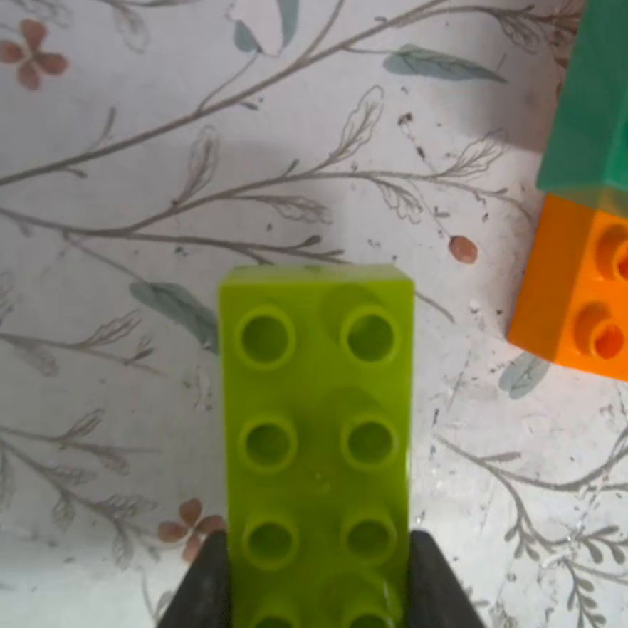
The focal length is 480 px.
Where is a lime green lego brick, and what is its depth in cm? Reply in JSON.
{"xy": [313, 326], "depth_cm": 7.6}
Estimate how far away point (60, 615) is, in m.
0.11
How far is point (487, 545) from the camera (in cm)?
12.6
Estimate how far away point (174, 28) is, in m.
0.10
